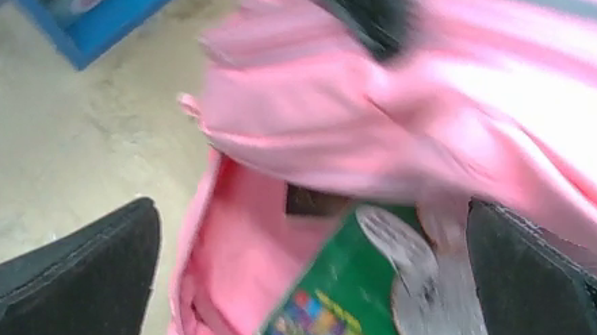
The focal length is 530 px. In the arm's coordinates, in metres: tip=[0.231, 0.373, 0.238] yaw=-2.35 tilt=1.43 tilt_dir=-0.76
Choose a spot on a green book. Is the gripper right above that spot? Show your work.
Green book: at (379, 326)
Spot straight below the gripper: (356, 322)
Gap right in the picture ≈ 0.011 m
Gap up in the picture ≈ -0.001 m
Picture right, in the arm's axes = (cos(yaw), sin(yaw)) = (cos(-2.35), sin(-2.35)) = (-0.703, -0.711)
Picture up, in the arm's axes = (-sin(yaw), cos(yaw)) = (0.711, -0.703)
Move = gap right × picture right + gap up × picture up = 0.011 × (-0.703, -0.711) + (-0.001) × (0.711, -0.703) = (-0.008, -0.007) m
New position = tip + move = (0.231, 0.373) + (-0.008, -0.007) = (0.223, 0.366) m
Distance to move = √((-0.008)² + (-0.007)²) = 0.011 m
Lined up (within 0.02 m)? 0.011 < 0.02, so yes
